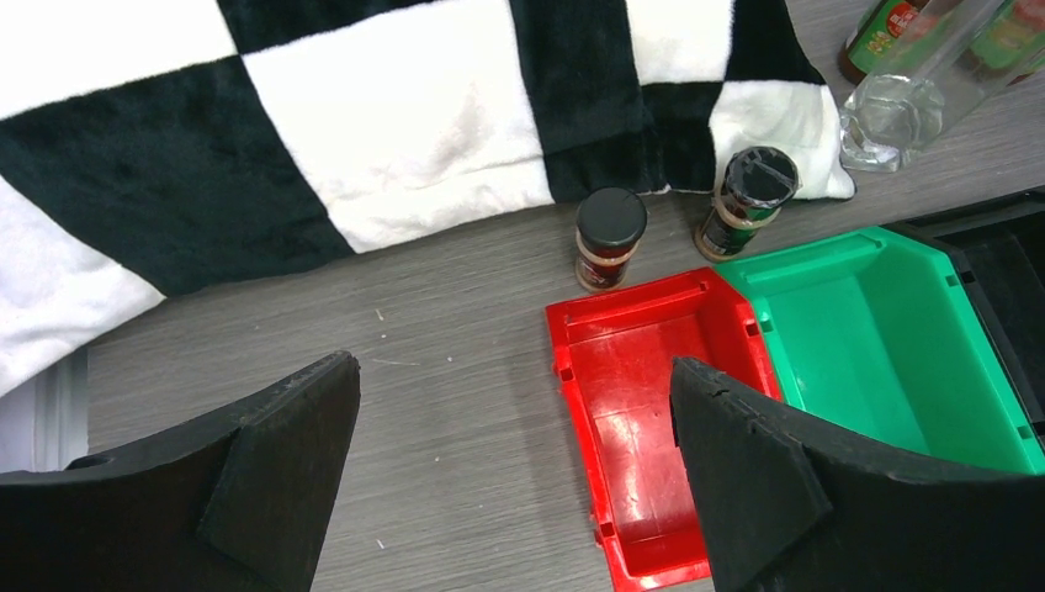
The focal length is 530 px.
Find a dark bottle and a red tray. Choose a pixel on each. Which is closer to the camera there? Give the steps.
Dark bottle: pixel (611, 212), depth ≈ 31.2 cm
Red tray: pixel (684, 315), depth ≈ 39.1 cm
Compare the depths: 31.2 < 39.1
Closer: dark bottle
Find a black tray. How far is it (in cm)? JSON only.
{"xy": [988, 233], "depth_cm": 37.2}
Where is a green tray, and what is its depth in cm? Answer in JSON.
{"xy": [886, 366], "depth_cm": 37.3}
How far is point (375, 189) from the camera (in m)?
0.34
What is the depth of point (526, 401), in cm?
39.2
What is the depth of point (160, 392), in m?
0.42
